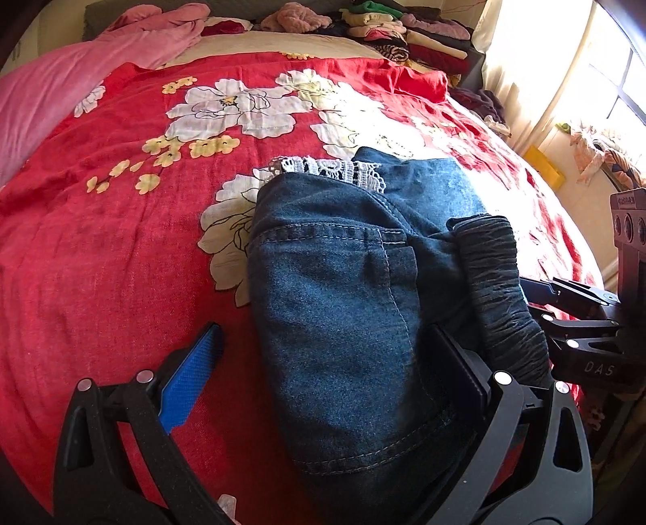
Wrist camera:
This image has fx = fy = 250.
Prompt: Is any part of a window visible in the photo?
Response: Yes, at the upper right.

Prompt: the point at [171, 212] or the point at [341, 255] nearer to camera
Response: the point at [341, 255]

Prompt: How far off is the point at [230, 154] from whoever took this picture?
Response: 17.7 cm

Prompt: Which is more close to camera, the point at [397, 171] or the point at [198, 64]?
Response: the point at [397, 171]

Prompt: I'm trying to figure out if the point at [167, 80] or the bed at [121, 250] is closer to the camera. Which?
Response: the bed at [121, 250]

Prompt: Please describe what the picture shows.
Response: A blue denim garment with white lace trim lies on a red floral cover between black gripper parts, with folded clothes stacked in the background.

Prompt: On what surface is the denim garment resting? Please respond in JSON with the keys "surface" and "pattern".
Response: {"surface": "bed with a red cover", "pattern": "floral"}

